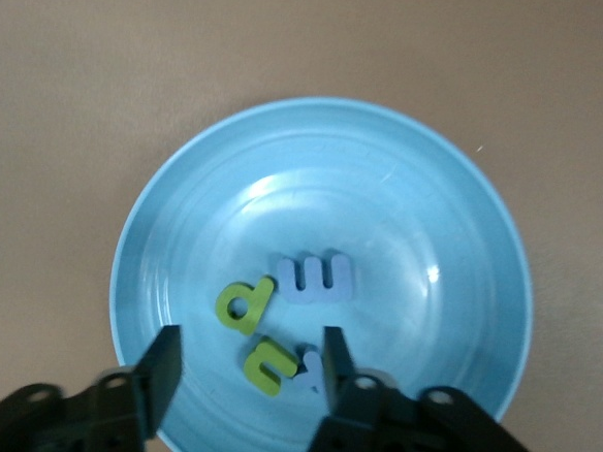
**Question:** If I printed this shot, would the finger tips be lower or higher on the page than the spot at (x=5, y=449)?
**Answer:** higher

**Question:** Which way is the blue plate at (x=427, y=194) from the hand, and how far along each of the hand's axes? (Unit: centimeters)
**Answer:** 9 centimetres to the right, 7 centimetres up, 4 centimetres forward

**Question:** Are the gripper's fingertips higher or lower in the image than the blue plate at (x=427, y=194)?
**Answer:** lower

